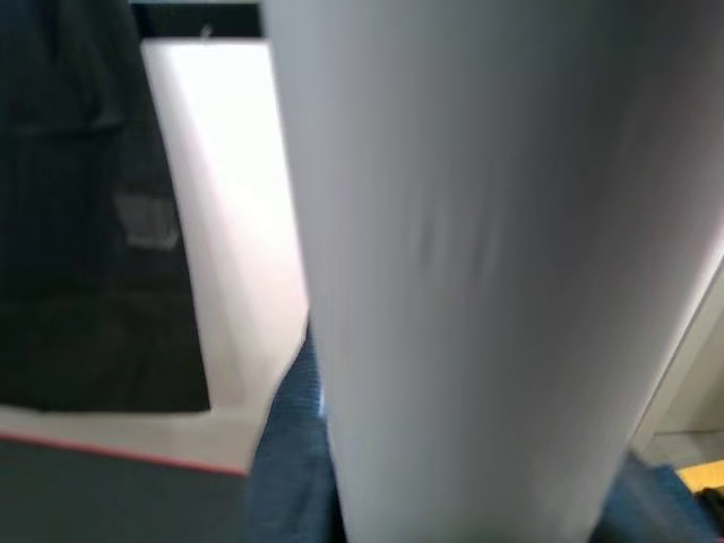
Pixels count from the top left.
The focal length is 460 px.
Am I right that the spot at column 218, row 169 is closer to the camera than the spot at column 285, row 437, or not? Answer: no
Am I right that the spot at column 620, row 89 is closer to the camera than the spot at column 156, row 177, or not? Answer: yes
Am I right that the spot at column 183, row 239 is closer to the camera than the spot at column 224, row 53, or not? Answer: no
